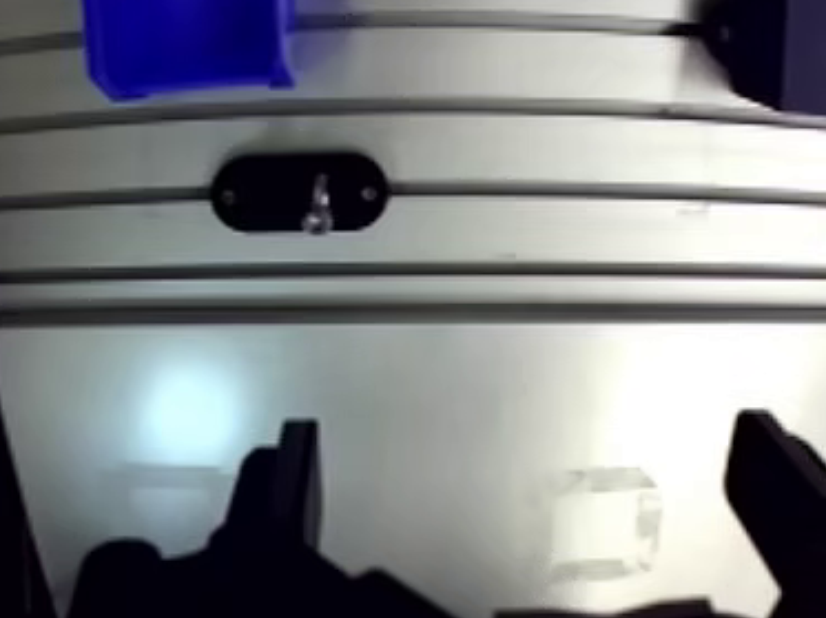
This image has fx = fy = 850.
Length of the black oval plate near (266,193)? 10.6 centimeters
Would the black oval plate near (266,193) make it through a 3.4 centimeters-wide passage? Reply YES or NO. NO
